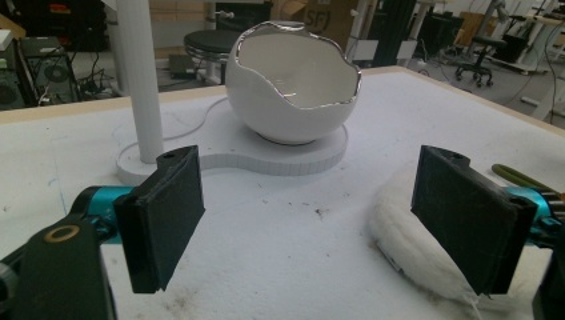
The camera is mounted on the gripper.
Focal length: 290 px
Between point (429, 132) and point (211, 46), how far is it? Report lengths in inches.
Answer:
34.9 inches.
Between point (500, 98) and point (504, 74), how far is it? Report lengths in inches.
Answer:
47.8 inches.
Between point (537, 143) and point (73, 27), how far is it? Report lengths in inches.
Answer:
109.0 inches.
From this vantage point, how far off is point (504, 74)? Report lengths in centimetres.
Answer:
376.6 centimetres.
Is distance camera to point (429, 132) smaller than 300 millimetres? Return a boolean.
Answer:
False
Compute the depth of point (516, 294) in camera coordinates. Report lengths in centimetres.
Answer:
20.2 centimetres.
